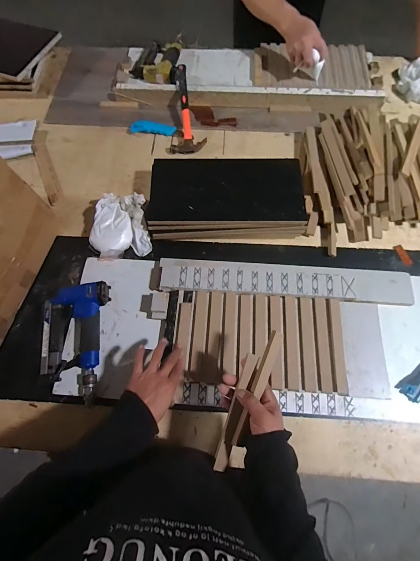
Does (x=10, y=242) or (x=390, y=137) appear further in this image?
(x=390, y=137)

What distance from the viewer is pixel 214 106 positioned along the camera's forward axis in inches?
32.23

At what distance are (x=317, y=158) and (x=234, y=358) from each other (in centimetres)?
55.7

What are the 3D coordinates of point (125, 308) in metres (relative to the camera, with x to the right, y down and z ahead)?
(-0.183, 0.062, 0.590)

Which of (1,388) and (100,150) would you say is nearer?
(1,388)

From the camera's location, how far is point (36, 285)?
0.629m

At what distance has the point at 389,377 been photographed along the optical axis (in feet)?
1.784

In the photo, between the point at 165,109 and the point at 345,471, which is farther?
the point at 165,109

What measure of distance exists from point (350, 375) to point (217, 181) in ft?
1.660

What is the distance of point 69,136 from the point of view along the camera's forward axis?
81.4 cm

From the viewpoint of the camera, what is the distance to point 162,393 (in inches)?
17.53

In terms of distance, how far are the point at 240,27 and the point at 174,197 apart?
0.872 meters

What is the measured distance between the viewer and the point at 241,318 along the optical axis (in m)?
0.566

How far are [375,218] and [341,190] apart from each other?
0.342 feet

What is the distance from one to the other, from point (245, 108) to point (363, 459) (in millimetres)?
919

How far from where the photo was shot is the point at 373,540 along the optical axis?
1.085 m

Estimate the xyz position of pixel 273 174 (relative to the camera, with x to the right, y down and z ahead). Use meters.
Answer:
(0.148, -0.246, 0.630)

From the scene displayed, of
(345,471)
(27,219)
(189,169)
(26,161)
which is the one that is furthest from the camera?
(26,161)

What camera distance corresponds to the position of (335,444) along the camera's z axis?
520 millimetres

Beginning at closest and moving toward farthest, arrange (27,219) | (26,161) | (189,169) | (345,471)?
1. (345,471)
2. (27,219)
3. (189,169)
4. (26,161)

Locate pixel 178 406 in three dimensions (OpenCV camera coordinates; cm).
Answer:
(-6.1, 24.2, 52.1)

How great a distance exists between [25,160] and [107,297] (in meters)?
0.529

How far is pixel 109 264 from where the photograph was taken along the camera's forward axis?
624 mm
